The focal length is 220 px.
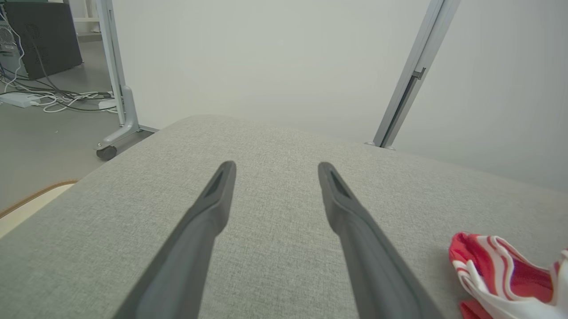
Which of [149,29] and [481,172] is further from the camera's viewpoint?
[149,29]

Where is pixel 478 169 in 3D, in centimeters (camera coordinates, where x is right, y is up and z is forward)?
(67.2, -6.3, 73.8)

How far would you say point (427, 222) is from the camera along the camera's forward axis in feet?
0.89

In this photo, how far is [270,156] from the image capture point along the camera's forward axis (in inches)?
14.21

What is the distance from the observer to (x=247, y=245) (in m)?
0.21

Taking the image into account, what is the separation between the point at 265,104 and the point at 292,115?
0.11 m

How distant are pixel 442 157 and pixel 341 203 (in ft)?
2.82

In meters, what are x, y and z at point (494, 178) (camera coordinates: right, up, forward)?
(0.413, -0.055, 0.416)

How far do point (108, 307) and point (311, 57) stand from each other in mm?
724

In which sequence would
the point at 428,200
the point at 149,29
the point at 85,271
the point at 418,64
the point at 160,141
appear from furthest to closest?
the point at 149,29 → the point at 418,64 → the point at 160,141 → the point at 428,200 → the point at 85,271

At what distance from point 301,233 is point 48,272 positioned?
0.748 feet

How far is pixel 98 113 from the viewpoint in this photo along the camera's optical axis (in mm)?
1230

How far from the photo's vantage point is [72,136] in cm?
101.8

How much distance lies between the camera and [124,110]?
1026 millimetres

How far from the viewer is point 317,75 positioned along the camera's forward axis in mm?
725

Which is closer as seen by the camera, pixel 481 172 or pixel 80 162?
pixel 481 172

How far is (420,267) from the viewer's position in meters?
0.22

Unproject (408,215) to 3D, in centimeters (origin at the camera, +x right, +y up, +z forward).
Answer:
(15.9, -8.3, 27.7)

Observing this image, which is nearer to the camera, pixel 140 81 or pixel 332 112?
pixel 332 112

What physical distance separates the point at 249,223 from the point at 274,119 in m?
0.63

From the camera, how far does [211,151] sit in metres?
0.35

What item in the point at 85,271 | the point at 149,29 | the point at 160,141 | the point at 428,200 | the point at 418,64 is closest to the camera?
the point at 85,271

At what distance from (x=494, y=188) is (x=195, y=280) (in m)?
0.51
